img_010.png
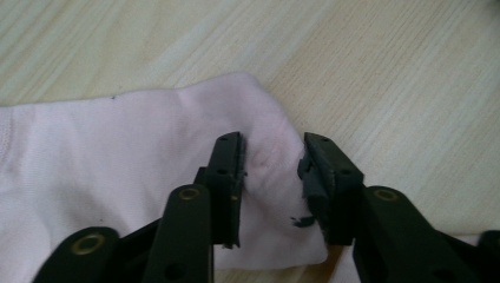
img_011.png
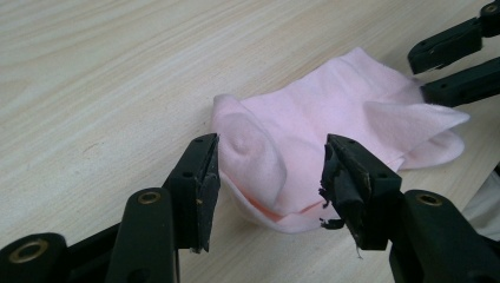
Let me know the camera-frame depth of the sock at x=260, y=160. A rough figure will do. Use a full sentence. The sock at x=260, y=160 sits 119 mm from the camera.
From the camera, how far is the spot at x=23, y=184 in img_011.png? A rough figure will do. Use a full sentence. The spot at x=23, y=184 in img_011.png is at a depth of 136 mm.
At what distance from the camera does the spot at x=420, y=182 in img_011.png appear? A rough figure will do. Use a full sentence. In camera coordinates, the spot at x=420, y=182 in img_011.png has a depth of 178 mm.
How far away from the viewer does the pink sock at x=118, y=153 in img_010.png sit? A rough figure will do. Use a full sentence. The distance from the camera to the pink sock at x=118, y=153 in img_010.png is 118 mm.
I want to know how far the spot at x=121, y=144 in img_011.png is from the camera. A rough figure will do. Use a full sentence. The spot at x=121, y=144 in img_011.png has a depth from the camera of 153 mm.
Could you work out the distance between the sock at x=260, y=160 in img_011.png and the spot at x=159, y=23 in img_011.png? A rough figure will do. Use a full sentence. The Euclidean distance from the sock at x=260, y=160 in img_011.png to the spot at x=159, y=23 in img_011.png measures 138 mm.
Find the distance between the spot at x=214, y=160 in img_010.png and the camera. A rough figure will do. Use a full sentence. The spot at x=214, y=160 in img_010.png has a depth from the camera of 80 mm.
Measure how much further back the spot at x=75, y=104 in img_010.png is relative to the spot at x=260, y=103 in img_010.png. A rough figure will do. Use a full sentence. The difference in camera distance, the spot at x=75, y=104 in img_010.png minus the spot at x=260, y=103 in img_010.png, is 28 mm.
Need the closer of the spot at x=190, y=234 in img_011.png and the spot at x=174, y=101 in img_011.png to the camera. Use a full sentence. Between the spot at x=190, y=234 in img_011.png and the spot at x=174, y=101 in img_011.png, the lens is nearest to the spot at x=190, y=234 in img_011.png.
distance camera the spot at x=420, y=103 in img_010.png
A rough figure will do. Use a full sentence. The spot at x=420, y=103 in img_010.png appears at a camera distance of 117 mm.
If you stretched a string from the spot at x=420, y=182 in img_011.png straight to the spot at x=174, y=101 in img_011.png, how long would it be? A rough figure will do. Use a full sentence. The distance of the spot at x=420, y=182 in img_011.png from the spot at x=174, y=101 in img_011.png is about 177 mm.
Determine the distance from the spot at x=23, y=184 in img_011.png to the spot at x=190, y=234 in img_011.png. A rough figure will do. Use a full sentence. Measured in 3D, the distance from the spot at x=23, y=184 in img_011.png to the spot at x=190, y=234 in img_011.png is 122 mm.
